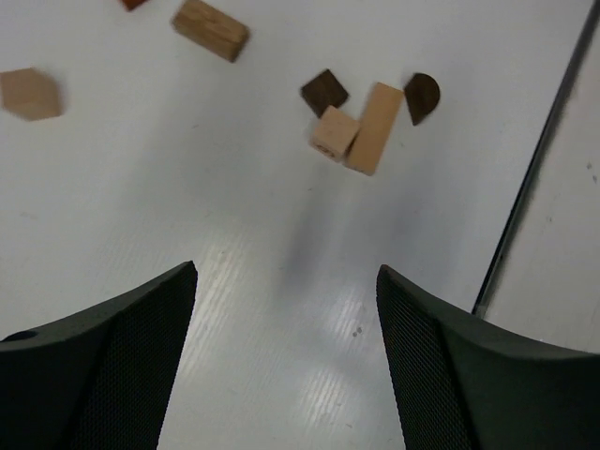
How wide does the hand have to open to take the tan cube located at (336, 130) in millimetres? Approx. 29 mm
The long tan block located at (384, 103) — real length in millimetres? Approx. 76 mm
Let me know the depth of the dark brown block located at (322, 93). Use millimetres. Approx. 304 mm
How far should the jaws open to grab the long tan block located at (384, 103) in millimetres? Approx. 25 mm
